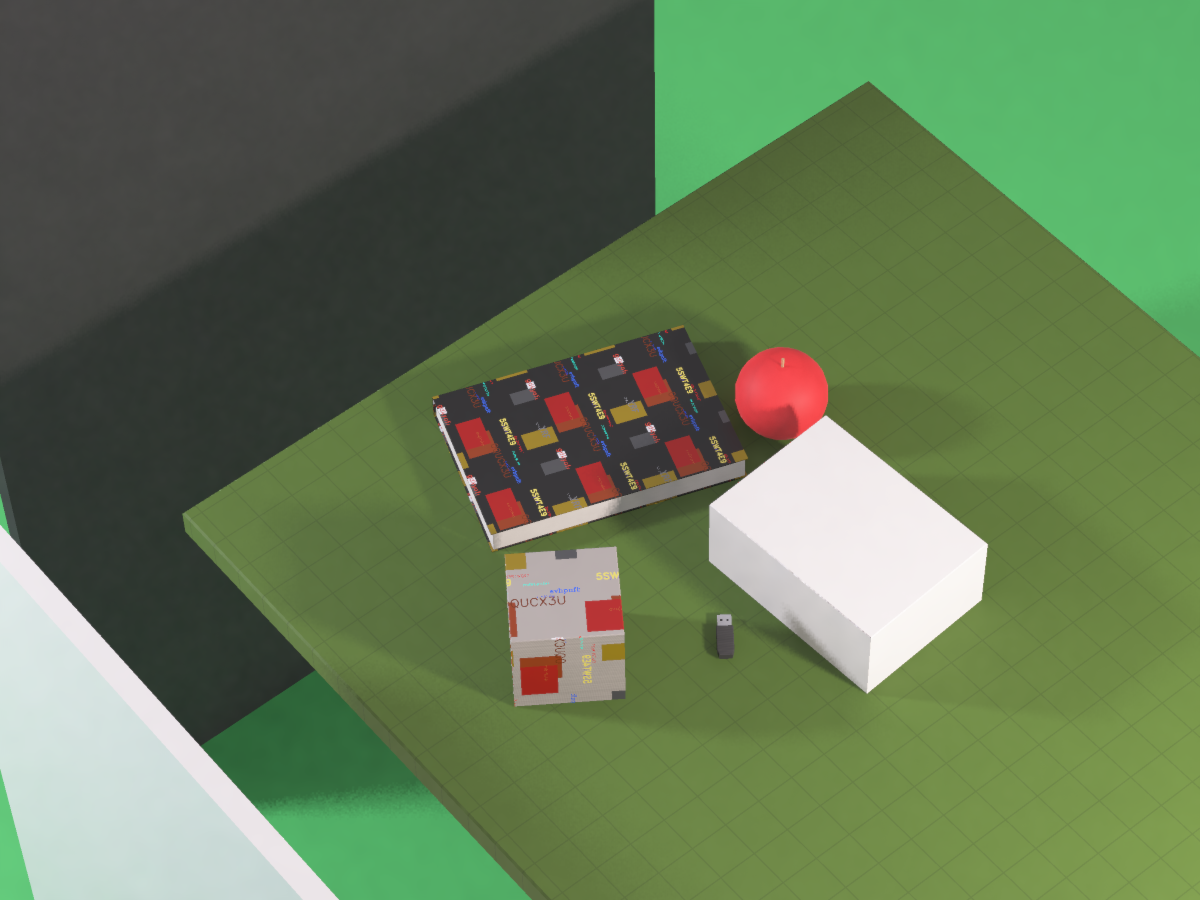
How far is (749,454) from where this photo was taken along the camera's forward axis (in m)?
3.223

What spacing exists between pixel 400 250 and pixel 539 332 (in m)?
0.481

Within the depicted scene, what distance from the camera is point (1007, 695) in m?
3.065

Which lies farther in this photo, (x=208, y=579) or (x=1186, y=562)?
(x=208, y=579)

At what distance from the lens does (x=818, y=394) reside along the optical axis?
3190 millimetres

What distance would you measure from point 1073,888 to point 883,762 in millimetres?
188

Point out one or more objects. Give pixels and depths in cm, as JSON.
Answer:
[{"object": "box", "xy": [565, 626], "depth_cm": 300.0}, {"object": "book", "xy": [589, 437], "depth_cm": 320.4}]

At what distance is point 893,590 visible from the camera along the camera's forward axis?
3033mm

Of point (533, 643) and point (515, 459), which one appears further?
point (515, 459)

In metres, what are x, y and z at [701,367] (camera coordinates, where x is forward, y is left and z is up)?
(3.250, -0.089, 0.072)

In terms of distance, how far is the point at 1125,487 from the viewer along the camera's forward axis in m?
3.195

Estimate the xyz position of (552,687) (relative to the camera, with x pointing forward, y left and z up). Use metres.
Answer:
(3.047, 0.039, -0.194)

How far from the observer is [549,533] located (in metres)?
3.172

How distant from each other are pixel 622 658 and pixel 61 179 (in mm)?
720

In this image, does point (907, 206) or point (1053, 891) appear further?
point (907, 206)

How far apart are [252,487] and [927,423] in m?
0.588

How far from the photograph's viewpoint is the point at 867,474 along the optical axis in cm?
310.6

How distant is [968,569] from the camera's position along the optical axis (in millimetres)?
3064
